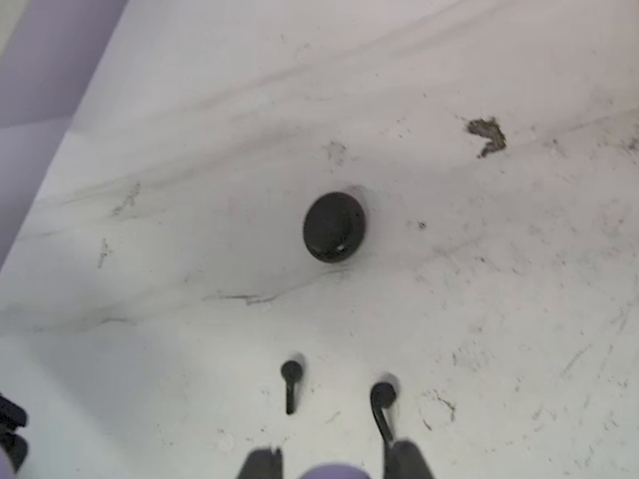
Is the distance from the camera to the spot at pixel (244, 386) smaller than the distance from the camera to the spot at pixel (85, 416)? Yes.
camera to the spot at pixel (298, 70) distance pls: Measured from the camera, the spot at pixel (298, 70) is 18.9 in away.
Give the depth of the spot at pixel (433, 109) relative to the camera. Along the camera's viewing axis, the spot at pixel (433, 109) is 15.6 in out.
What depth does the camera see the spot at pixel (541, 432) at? The distance between the camera and the spot at pixel (541, 432) comes out to 12.3 in.
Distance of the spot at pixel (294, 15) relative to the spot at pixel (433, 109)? The distance of the spot at pixel (433, 109) from the spot at pixel (294, 15) is about 7.4 in.
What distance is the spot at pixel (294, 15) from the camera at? From the viewpoint of this photo, the spot at pixel (294, 15) is 19.8 in away.
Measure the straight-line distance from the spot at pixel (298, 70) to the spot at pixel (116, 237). A straight line from the spot at pixel (298, 70) to the spot at pixel (116, 237) would be 9.7 in long.
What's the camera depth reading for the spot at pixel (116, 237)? The spot at pixel (116, 237) sits 22.1 in from the camera.
